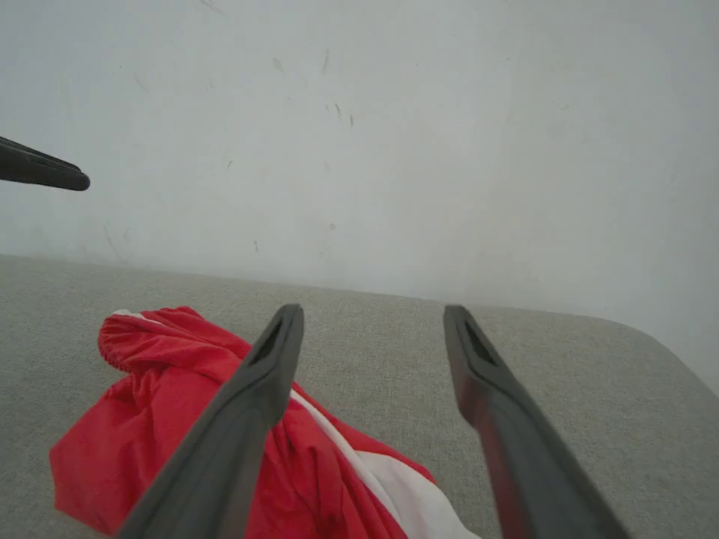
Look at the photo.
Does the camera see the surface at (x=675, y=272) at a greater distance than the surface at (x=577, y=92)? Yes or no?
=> yes
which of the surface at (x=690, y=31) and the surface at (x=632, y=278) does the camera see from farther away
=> I'd go with the surface at (x=632, y=278).
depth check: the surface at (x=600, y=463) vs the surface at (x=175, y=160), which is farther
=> It's the surface at (x=175, y=160).
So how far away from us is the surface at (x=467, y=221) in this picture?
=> Around 53.5 centimetres.
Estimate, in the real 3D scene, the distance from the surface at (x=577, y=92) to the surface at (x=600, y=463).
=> The distance is about 41.7 centimetres.
